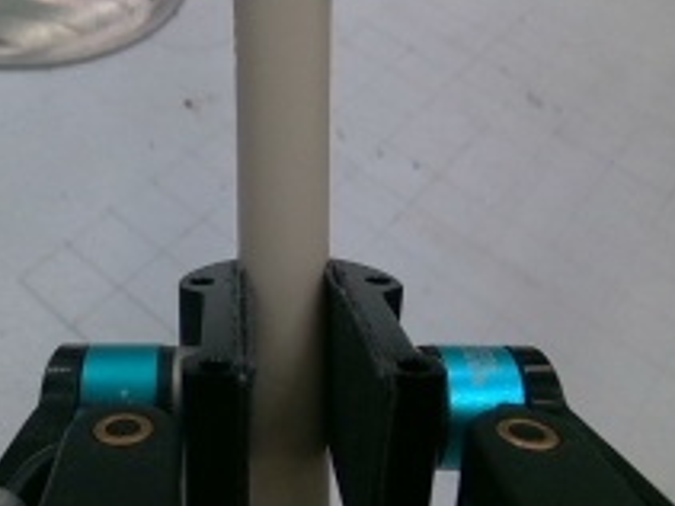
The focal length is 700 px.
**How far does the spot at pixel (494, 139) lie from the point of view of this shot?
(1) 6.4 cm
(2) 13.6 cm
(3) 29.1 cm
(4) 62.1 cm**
3

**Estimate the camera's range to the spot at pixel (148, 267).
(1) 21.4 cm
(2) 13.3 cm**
1

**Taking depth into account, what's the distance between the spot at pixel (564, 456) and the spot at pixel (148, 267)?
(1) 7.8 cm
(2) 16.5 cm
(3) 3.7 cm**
2

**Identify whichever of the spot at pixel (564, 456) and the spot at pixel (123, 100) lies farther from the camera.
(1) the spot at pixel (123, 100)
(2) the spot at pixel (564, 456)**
1

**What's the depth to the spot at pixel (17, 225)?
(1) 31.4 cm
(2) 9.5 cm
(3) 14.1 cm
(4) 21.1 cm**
4

